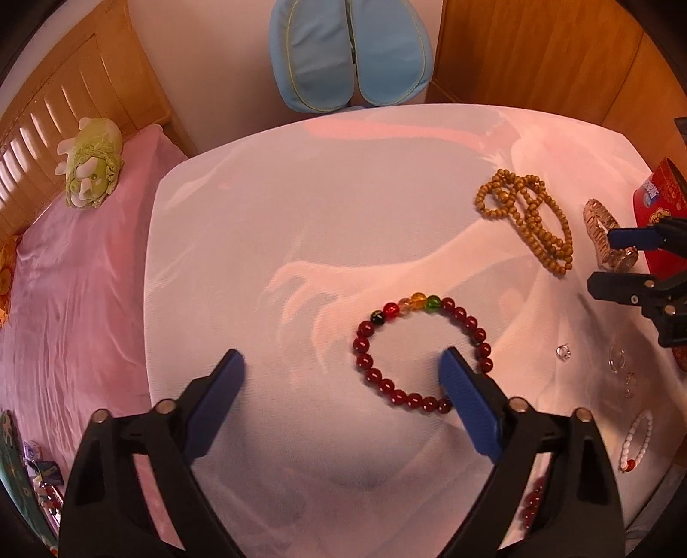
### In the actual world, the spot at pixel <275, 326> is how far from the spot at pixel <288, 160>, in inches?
4.5

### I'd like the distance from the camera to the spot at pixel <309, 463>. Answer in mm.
101

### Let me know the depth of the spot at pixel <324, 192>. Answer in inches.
6.1

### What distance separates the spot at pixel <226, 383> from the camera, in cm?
9.4

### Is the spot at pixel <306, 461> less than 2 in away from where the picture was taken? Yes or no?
No.

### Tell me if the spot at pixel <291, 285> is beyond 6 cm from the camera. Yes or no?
Yes.

